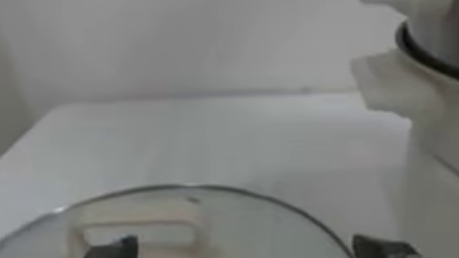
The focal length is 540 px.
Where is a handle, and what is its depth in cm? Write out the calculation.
Position in the image: (397, 90)
Opposite edges: (377, 110), (414, 69)
Apparent size = √((414 - 377)² + (110 - 69)²) = 55 px
Real size ≈ 3.4 cm
Distance from the camera = focal length · real size / apparent size = 540 · 3.4 / 55 = 33.4 cm
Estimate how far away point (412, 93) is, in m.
0.300
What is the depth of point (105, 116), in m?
0.661
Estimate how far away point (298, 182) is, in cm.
48.5
